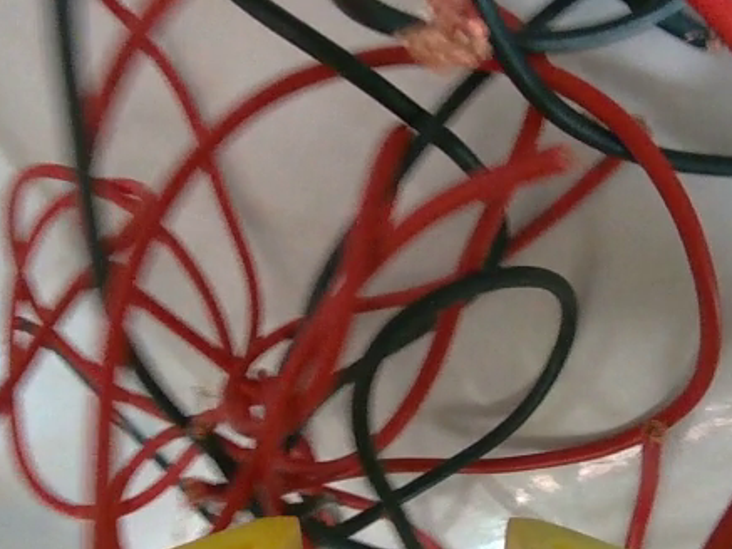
farther from camera: pixel column 610, row 409 or pixel column 479, row 523?
Pixel column 479, row 523.

How much distance separates the camera from pixel column 538, row 364? No need to be exact.
13 cm.

How far is pixel column 354, row 186 from me, looking through this camera? No need to be exact.
14 cm.

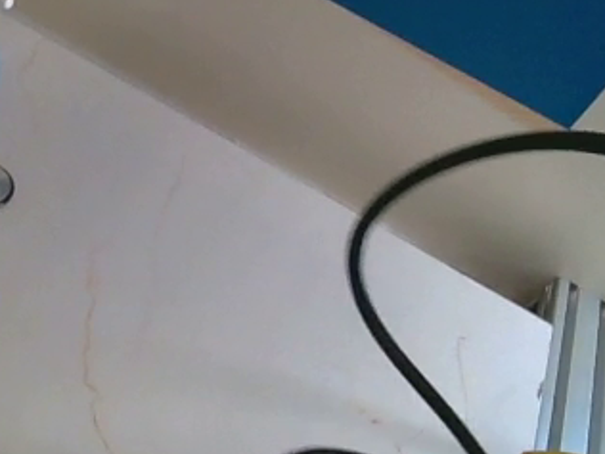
farther from camera: pixel column 468, row 175 or pixel column 401, row 361?
Pixel column 468, row 175.

How much distance separates the camera from pixel column 140, row 104? No need to be exact.
64 cm.

How far is pixel column 209, row 225 from me, looking through this camera? No need to be exact.
58 cm.

